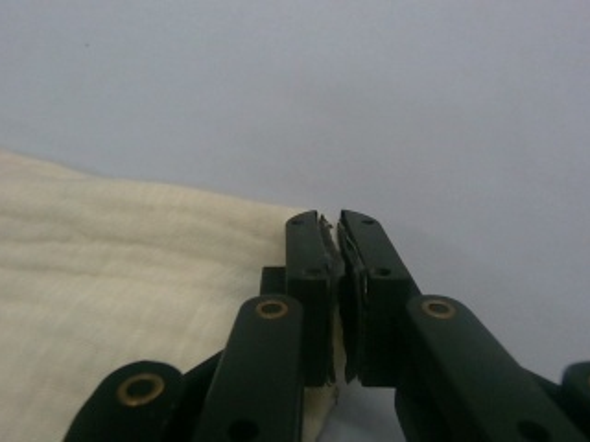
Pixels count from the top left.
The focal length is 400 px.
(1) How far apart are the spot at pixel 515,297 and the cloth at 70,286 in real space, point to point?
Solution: 12.4 centimeters
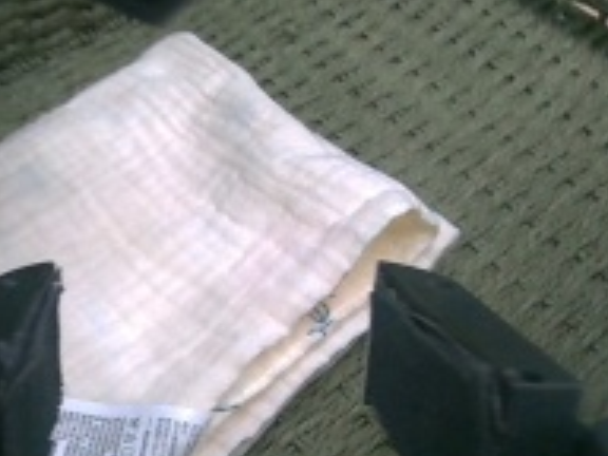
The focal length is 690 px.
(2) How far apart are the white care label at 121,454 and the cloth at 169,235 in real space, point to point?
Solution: 8.0 centimeters
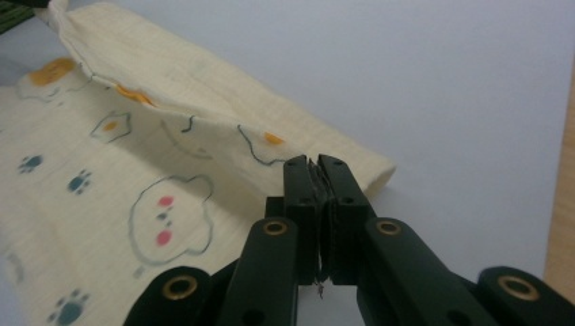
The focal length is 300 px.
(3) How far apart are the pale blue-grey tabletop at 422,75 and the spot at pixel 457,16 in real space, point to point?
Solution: 8.9 centimeters
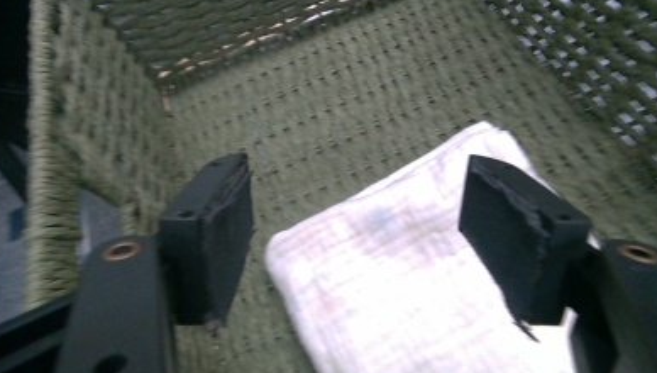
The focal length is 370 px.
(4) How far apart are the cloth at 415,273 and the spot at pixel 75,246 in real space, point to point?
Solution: 13.9 centimeters
